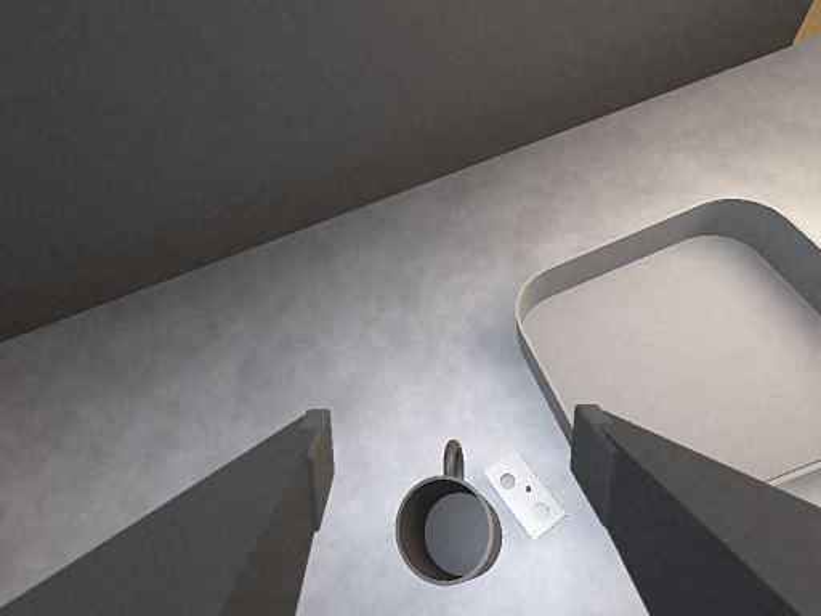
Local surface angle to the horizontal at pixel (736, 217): 90 degrees
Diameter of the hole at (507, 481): 1.5 cm
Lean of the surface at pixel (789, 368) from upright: 90 degrees
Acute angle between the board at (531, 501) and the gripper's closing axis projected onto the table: 57 degrees
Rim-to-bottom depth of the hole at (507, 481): 1.1 cm
